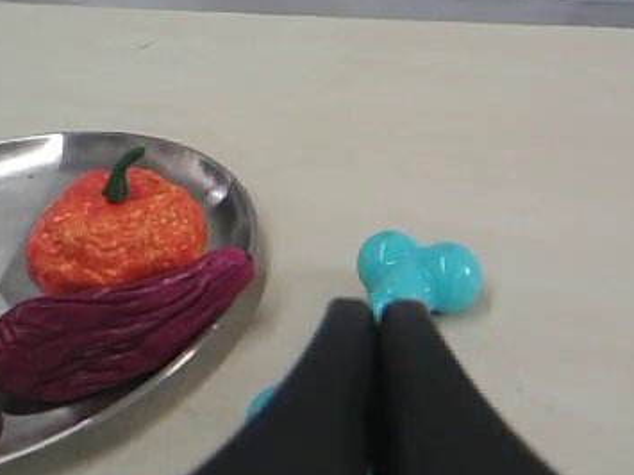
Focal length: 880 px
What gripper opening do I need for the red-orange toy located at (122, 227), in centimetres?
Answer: 7.8 centimetres
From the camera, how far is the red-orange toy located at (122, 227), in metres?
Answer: 0.394 metres
